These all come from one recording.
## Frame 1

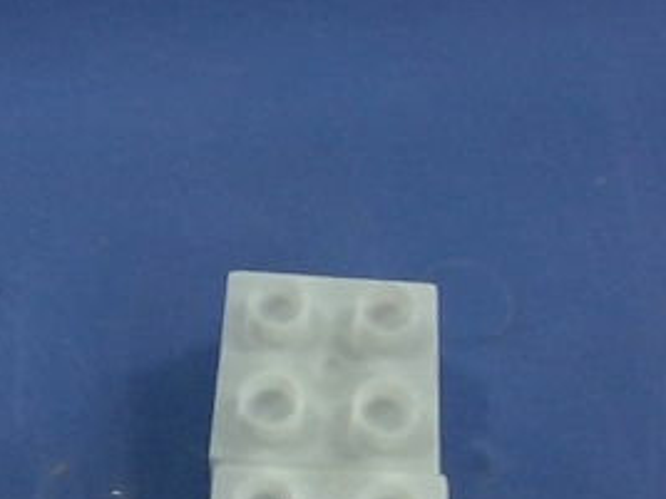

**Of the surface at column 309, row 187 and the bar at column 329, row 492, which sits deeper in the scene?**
The surface at column 309, row 187

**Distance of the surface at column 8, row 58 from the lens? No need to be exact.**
Approx. 223 mm

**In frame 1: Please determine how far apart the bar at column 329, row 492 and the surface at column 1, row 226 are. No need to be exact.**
Approx. 84 mm

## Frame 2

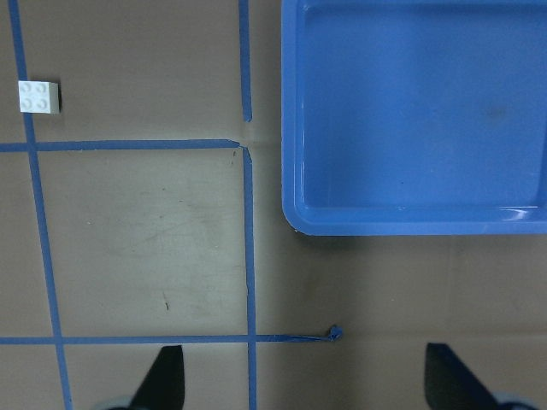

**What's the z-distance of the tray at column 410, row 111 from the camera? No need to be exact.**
Approx. 432 mm

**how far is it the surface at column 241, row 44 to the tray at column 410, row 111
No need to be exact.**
Approx. 196 mm

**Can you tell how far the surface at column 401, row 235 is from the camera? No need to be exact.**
Approx. 462 mm

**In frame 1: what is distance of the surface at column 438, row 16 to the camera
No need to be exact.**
Approx. 235 mm

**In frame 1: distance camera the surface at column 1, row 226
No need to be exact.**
Approx. 200 mm

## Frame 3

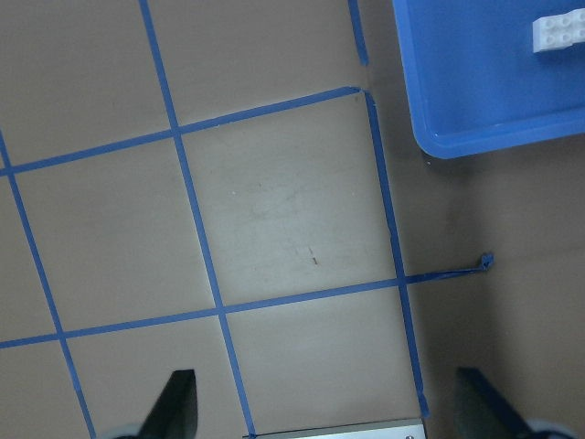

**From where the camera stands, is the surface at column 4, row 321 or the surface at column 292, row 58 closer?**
The surface at column 292, row 58

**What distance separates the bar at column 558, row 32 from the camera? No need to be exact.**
Approx. 441 mm

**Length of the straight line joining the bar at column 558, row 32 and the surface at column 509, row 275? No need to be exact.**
Approx. 274 mm

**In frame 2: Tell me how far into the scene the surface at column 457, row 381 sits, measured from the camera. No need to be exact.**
Approx. 119 mm

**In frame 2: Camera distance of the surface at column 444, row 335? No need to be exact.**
Approx. 487 mm

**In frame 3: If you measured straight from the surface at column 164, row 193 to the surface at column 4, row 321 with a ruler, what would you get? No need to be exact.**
Approx. 319 mm

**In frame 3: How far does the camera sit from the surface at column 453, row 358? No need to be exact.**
Approx. 539 mm

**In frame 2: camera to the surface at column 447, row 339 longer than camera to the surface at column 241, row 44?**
Yes

